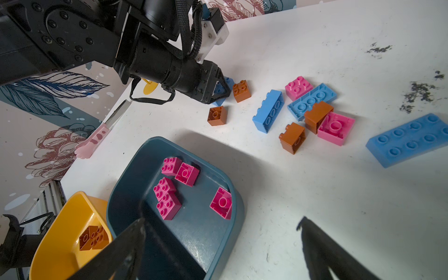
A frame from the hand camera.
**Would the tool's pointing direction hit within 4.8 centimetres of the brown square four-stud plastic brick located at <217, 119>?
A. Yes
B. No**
A

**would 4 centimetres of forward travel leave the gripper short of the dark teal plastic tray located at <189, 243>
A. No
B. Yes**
B

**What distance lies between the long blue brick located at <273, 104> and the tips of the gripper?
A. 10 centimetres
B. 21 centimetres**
B

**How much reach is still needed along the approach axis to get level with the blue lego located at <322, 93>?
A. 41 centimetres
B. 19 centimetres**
B

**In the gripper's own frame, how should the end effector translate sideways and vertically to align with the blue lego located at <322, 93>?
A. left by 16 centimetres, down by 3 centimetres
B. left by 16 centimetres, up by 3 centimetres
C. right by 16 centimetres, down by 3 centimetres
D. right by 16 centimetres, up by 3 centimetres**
D

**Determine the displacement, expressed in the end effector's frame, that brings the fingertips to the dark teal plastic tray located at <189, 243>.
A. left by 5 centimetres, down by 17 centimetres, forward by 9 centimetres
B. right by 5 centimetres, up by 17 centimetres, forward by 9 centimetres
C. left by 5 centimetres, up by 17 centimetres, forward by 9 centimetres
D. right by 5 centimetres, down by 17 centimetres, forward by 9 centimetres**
A

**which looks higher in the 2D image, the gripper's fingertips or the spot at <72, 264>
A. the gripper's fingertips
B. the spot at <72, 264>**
A

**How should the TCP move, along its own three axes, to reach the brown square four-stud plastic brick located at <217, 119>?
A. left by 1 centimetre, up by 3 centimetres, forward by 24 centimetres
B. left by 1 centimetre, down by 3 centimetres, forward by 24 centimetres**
B

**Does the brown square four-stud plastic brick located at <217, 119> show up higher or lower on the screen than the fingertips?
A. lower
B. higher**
B

